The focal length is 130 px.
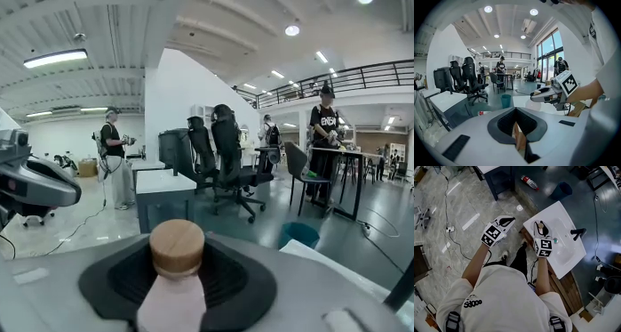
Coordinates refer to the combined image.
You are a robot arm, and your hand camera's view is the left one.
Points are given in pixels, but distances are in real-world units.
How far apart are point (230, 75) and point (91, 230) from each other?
8628 millimetres

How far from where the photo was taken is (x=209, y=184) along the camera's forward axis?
2097 millimetres

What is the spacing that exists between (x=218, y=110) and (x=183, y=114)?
205.5 cm

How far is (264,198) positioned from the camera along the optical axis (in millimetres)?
1950

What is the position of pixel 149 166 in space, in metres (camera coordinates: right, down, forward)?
(-0.782, 0.012, 1.690)

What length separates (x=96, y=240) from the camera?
3.497 feet

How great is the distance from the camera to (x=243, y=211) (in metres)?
1.556

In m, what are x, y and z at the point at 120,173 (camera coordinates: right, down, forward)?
(-1.344, 0.113, 1.807)

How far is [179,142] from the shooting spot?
2.140 meters

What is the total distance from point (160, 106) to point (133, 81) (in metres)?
1.286

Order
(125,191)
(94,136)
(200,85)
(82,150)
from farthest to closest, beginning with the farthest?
(82,150), (200,85), (125,191), (94,136)

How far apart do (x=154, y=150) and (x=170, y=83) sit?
170.7 cm

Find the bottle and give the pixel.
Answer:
(172, 301)

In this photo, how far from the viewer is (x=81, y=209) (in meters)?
1.631

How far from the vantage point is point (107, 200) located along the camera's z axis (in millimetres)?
2157

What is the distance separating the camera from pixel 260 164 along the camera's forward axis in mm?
1264

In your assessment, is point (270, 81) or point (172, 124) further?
point (270, 81)

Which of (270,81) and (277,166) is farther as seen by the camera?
(270,81)
